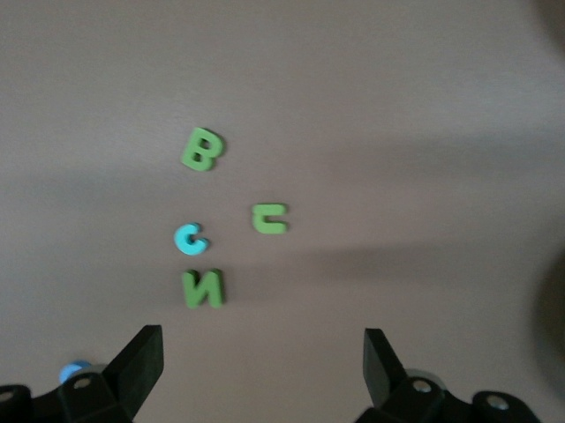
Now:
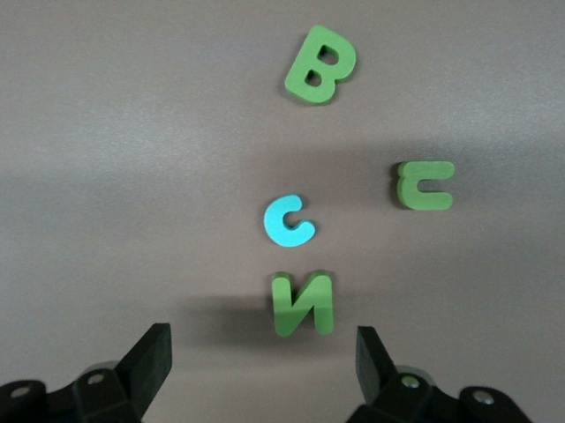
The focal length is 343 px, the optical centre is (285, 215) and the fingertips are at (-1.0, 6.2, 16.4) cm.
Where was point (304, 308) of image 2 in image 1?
[203, 292]
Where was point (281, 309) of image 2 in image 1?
[188, 292]
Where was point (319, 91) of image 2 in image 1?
[201, 164]
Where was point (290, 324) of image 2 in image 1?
[195, 301]
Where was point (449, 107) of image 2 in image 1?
[278, 172]
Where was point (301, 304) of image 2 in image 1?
[201, 289]
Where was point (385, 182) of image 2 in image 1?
[247, 216]
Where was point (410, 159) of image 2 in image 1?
[259, 203]
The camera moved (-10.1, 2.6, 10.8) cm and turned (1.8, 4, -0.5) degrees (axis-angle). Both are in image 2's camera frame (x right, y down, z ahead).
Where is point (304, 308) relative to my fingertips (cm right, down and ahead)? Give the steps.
Match in image 1: (203, 292)
Lens distortion: small
With the camera's turn undone = (203, 292) rotated by (-1.8, -4, 0.5) degrees = (176, 304)
Parallax in x = 176 − 304 = -128 px
Pixels from centre = 176 − 285 = -109 px
Depth = (focal length × move right − pixels from centre × move ahead) ÷ parallax = (343 × (-10.1) − (-109) × 10.8) ÷ (-128) = (-3464.3 − (-1177.2)) ÷ (-128) = -2287.1 ÷ (-128) = 17.9 cm
Right of the camera = (x − centre x) × depth ÷ focal length = (304 − 285) × 17.9 ÷ 343 = 1.0 cm
Down from the camera = (y − centre y) × depth ÷ focal length = (308 − 215) × 17.9 ÷ 343 = 4.9 cm
From the fingertips = (right, down, depth) − fingertips = (1.0, 4.9, 17.9) − (-1.0, 6.2, 16.4) = (2.0, -1.3, 1.5) cm
Would closing now pinch that exact spot? maybe
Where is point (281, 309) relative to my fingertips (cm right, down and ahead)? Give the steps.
Match in image 1: (188, 292)
Lens distortion: small
With the camera's turn undone = (188, 292) rotated by (-1.8, -4, 0.5) degrees = (160, 304)
Parallax in x = 160 − 281 = -121 px
Pixels from centre = 160 − 285 = -125 px
Depth = (focal length × move right − pixels from centre × move ahead) ÷ parallax = (343 × (-10.1) − (-125) × 10.8) ÷ (-121) = (-3464.3 − (-1350)) ÷ (-121) = -2114.3 ÷ (-121) = 17.5 cm
Right of the camera = (x − centre x) × depth ÷ focal length = (281 − 285) × 17.5 ÷ 343 = -0.2 cm
Down from the camera = (y − centre y) × depth ÷ focal length = (309 − 215) × 17.5 ÷ 343 = 4.8 cm
From the fingertips = (right, down, depth) − fingertips = (-0.2, 4.8, 17.5) − (-1.0, 6.2, 16.4) = (0.8, -1.4, 1.1) cm
Would closing now pinch that exact spot? maybe
